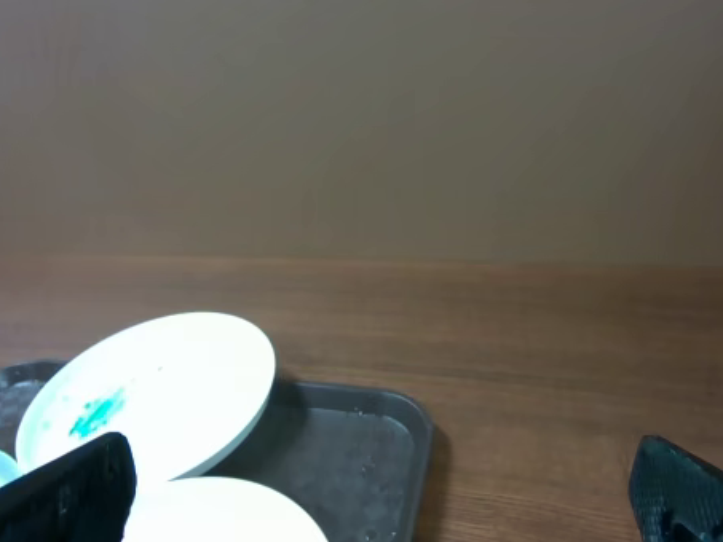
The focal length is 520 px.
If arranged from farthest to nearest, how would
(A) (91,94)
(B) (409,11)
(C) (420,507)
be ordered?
(A) (91,94) → (B) (409,11) → (C) (420,507)

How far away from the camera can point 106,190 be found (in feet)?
2.343

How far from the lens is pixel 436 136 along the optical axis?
0.566 meters

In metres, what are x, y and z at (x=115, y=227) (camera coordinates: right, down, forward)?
(-0.343, -0.062, 0.737)

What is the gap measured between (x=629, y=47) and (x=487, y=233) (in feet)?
0.771

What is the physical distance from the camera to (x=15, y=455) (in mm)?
389

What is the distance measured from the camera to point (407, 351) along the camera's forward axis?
0.462 metres

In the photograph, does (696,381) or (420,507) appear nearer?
(420,507)

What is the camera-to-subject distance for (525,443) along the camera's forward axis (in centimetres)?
34.6

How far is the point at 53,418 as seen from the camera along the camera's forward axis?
1.285 feet

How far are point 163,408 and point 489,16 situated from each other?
1.515 feet

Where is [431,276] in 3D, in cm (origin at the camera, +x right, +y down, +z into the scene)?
(8.1, 0.6, 59.4)

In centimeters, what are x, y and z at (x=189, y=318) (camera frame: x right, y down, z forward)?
(-15.1, 4.1, 46.3)

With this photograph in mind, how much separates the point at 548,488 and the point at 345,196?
0.409 metres

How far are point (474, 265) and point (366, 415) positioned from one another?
0.283 meters

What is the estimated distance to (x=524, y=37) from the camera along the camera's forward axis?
0.501 meters

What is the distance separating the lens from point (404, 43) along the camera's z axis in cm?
53.3

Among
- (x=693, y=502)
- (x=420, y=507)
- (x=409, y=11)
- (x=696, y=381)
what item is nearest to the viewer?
(x=693, y=502)

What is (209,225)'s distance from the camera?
695 millimetres

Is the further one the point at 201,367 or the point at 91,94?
the point at 91,94

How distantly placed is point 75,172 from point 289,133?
322 millimetres

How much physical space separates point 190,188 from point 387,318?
33.0 centimetres

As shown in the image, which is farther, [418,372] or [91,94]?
[91,94]
